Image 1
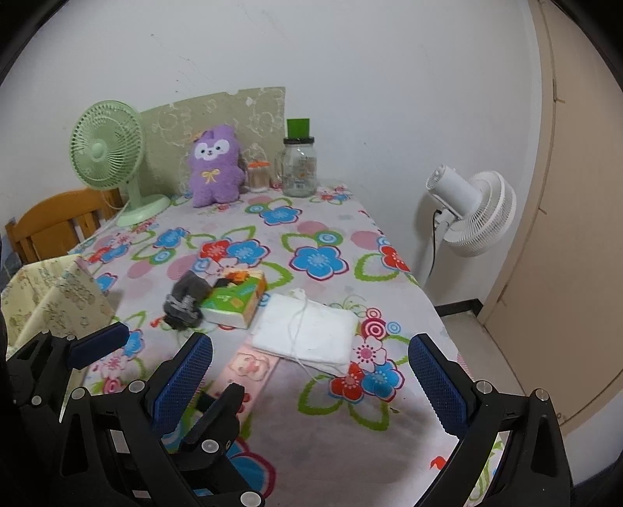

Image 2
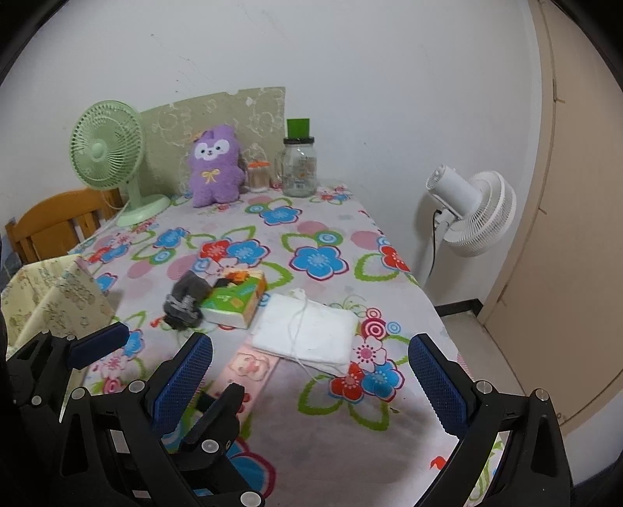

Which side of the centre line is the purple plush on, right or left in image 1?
left
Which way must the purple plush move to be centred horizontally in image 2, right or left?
right
